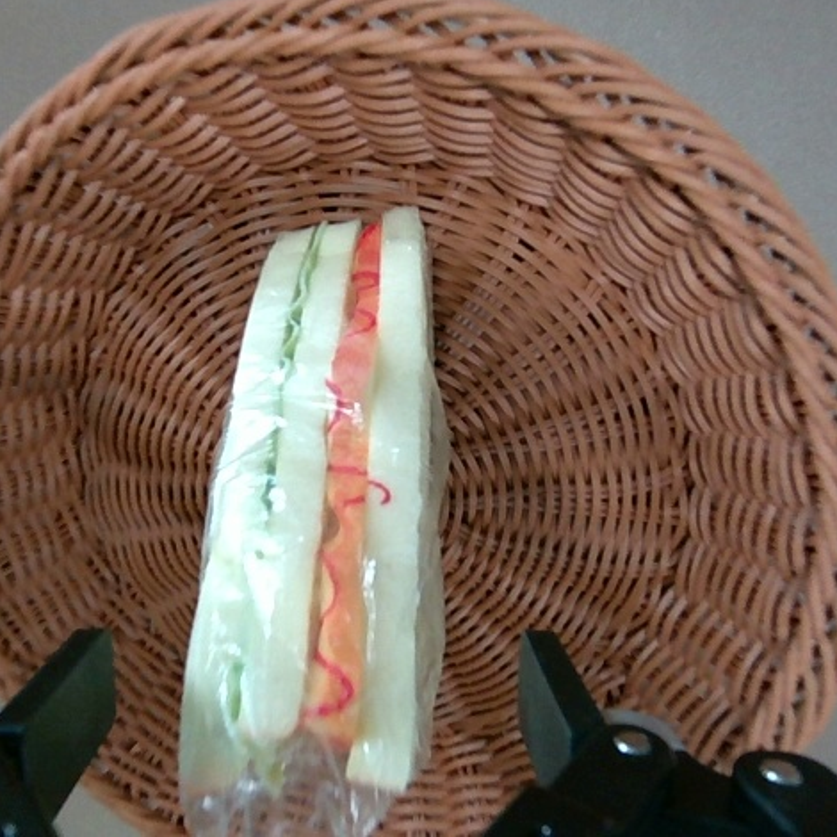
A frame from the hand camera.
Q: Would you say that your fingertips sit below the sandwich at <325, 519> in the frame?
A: Yes.
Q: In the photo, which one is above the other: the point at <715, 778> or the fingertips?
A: The fingertips appear above the point at <715, 778> in the photo.
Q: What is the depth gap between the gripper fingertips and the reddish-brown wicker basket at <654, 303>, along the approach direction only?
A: 0.053 m more.
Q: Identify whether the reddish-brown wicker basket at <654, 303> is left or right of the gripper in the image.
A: Pretty sure it's right.
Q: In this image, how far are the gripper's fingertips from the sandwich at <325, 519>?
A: 0.031 m from the fingertips.
